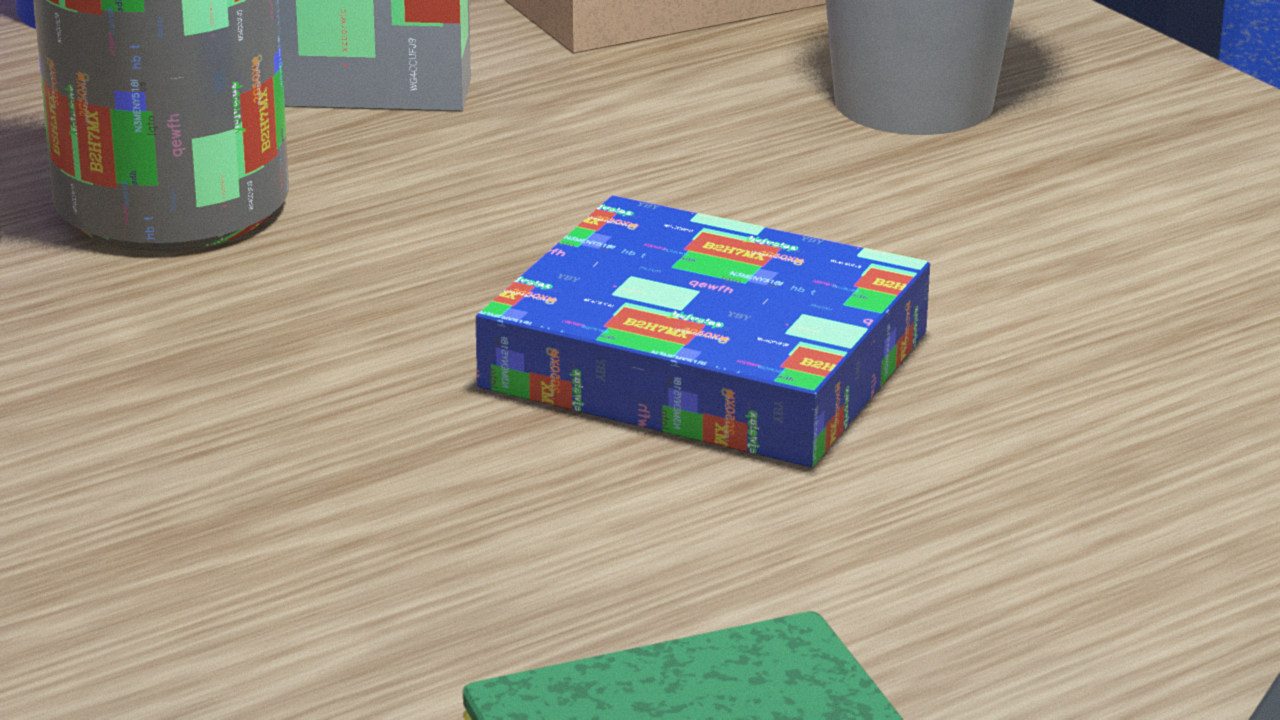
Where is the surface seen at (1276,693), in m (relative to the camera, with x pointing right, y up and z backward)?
(0.162, -0.085, -0.768)

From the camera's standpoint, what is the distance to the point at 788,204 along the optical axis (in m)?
1.039

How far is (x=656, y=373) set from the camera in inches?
35.09

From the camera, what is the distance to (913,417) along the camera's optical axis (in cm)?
90.9

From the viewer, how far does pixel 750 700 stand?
2.412ft

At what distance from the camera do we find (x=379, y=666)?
792mm

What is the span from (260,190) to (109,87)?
6.5cm

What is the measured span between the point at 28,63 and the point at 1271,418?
1.638 ft

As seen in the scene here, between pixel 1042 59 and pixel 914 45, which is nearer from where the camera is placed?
pixel 914 45

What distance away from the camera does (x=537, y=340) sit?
90.5 cm

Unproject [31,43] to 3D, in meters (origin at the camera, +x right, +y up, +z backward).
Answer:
(-0.234, 0.122, -1.161)

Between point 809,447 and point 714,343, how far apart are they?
4.4 centimetres

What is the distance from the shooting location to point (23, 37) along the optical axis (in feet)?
3.827

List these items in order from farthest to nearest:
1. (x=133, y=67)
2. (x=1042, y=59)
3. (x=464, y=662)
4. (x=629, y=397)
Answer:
(x=1042, y=59) → (x=133, y=67) → (x=629, y=397) → (x=464, y=662)

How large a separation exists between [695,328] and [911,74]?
0.212m

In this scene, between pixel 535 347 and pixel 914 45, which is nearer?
pixel 535 347

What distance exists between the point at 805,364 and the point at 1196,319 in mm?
154

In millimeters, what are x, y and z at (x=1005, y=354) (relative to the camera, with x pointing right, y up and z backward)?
(114, 2, -945)

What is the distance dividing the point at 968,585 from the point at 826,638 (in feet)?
0.267

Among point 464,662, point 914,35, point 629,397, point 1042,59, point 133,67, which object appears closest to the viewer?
point 464,662

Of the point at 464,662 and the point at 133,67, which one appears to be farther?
the point at 133,67

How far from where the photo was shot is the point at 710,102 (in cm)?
111.5

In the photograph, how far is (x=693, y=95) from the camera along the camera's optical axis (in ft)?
3.677
